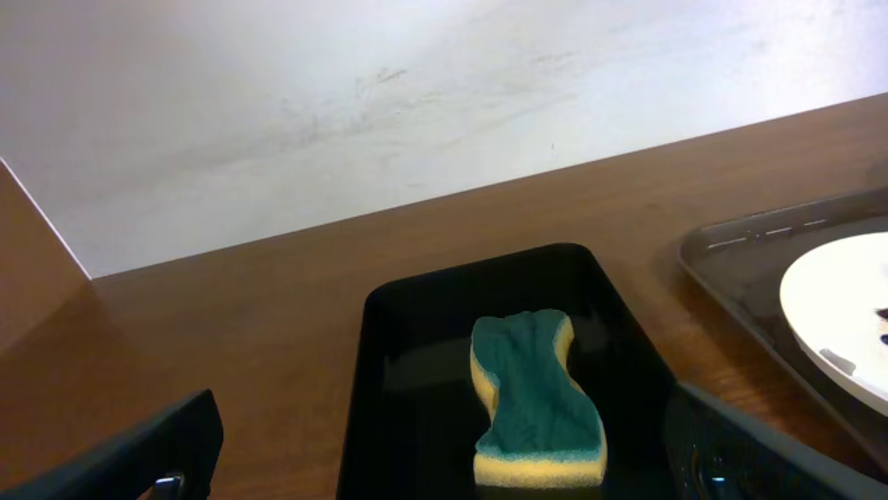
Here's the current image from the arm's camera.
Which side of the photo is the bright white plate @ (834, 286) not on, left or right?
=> left
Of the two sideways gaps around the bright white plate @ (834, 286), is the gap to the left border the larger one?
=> yes
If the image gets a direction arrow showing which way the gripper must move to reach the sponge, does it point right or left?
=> right
